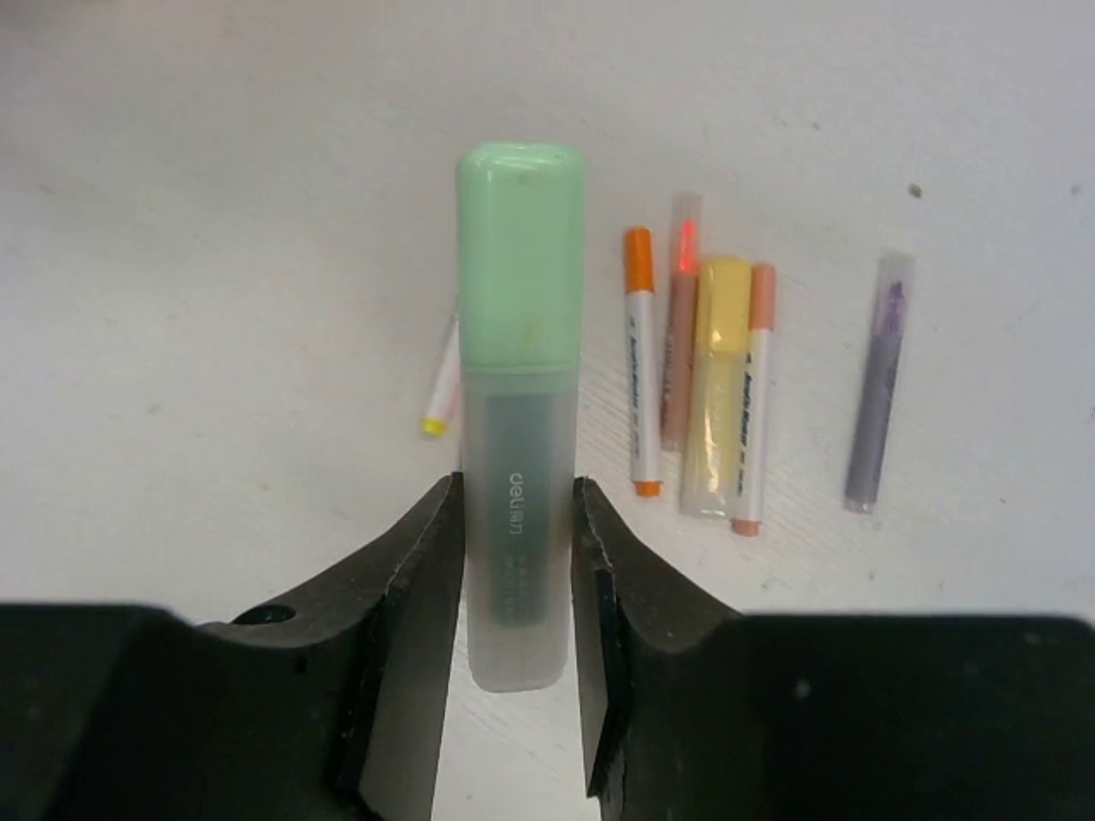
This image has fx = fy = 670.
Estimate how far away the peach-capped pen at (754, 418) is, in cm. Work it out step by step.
True size ≈ 12.2 cm
Endpoints: (746, 534), (766, 264)
Size in pixels = √((766 − 746)² + (534 − 264)²) = 271 px
Depth = focal length × true size / size in pixels = 670 × 12.2 / 271 = 30.2 cm
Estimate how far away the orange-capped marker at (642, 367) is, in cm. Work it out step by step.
True size ≈ 12.2 cm
Endpoints: (638, 228), (646, 496)
Size in pixels = √((646 − 638)² + (496 − 228)²) = 268 px
Depth = focal length × true size / size in pixels = 670 × 12.2 / 268 = 30.5 cm
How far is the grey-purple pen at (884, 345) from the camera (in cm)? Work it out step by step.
True size ≈ 12.1 cm
Endpoints: (859, 512), (898, 254)
Size in pixels = √((898 − 859)² + (512 − 254)²) = 261 px
Depth = focal length × true size / size in pixels = 670 × 12.1 / 261 = 31.1 cm
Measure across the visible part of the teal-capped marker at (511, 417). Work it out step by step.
True size ≈ 2.1 cm
Endpoints: (466, 417), (575, 417)
Size in pixels = 575 − 466 = 109 px
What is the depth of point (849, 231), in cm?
31.1
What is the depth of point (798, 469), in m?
0.303
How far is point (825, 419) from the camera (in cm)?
30.5
